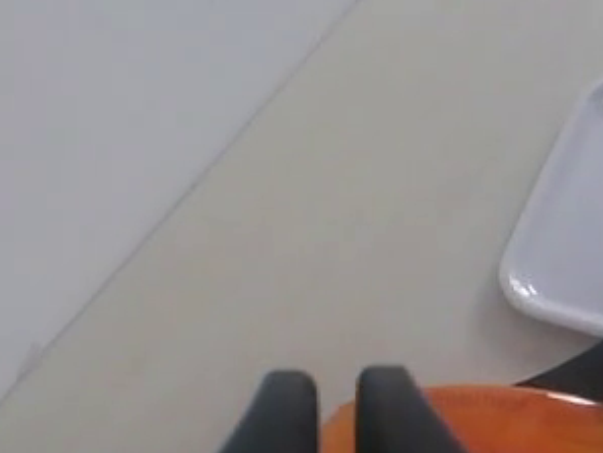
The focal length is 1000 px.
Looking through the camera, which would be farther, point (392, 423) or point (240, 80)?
point (240, 80)

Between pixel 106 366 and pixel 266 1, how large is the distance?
0.232 metres

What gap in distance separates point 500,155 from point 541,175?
0.035 m

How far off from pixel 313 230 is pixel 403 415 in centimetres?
46.7

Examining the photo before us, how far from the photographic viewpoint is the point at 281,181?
1.970 ft

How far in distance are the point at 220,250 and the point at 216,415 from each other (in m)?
0.110

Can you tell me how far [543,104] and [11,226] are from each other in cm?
31.4

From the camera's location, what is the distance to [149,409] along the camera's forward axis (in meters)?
0.510

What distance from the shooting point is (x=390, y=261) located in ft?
1.770

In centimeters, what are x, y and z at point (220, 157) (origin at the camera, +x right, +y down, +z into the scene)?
(-5.0, -4.3, 61.7)

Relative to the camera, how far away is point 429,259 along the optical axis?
0.534 m

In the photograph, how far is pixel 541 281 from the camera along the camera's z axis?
0.506m

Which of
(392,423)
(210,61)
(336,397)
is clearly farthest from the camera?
(210,61)

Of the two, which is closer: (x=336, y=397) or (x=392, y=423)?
(x=392, y=423)

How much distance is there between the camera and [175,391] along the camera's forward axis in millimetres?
513

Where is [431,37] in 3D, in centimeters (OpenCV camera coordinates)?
(8.7, -12.6, 66.3)

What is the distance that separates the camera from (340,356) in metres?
0.504

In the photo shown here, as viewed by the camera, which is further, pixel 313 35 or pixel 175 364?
pixel 313 35

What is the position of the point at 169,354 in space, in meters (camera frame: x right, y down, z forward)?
(-0.069, 0.067, 0.530)

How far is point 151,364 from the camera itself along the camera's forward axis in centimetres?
52.9

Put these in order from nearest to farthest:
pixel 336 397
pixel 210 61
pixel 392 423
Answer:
1. pixel 392 423
2. pixel 336 397
3. pixel 210 61

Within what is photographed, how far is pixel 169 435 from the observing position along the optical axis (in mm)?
495

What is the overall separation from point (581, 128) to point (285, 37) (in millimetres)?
190
